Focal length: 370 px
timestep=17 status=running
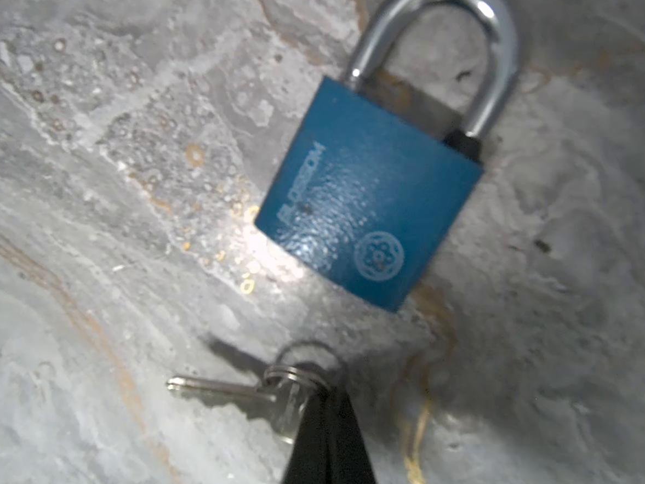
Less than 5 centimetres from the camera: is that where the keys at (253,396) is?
No
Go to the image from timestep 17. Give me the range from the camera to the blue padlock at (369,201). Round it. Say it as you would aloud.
Seven centimetres
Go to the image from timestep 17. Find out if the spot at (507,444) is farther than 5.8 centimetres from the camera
Yes
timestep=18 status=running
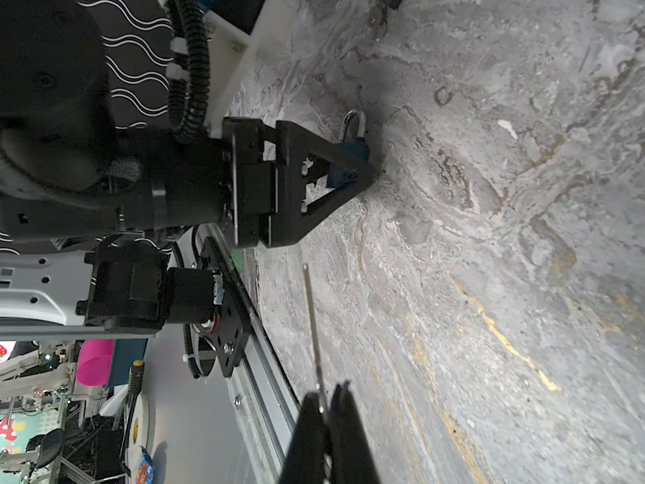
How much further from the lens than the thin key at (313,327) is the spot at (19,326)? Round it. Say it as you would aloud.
Seventeen centimetres
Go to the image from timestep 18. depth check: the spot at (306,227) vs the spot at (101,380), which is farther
The spot at (101,380)
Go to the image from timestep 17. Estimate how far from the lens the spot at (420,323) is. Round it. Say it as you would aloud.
Nine centimetres
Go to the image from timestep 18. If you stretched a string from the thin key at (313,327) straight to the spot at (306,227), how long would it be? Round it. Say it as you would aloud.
Twelve centimetres
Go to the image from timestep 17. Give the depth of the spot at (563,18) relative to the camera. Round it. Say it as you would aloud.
Seven centimetres
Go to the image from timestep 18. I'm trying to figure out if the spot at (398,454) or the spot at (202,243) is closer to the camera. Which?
The spot at (398,454)
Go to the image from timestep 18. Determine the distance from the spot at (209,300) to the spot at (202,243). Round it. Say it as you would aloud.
Thirteen centimetres
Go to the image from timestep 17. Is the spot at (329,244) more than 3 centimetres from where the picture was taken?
Yes
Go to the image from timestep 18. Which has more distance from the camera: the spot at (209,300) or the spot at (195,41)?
The spot at (209,300)
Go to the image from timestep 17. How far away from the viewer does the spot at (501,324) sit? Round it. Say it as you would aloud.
Nine centimetres
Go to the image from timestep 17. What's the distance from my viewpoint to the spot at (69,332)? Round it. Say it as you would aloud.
Twelve centimetres
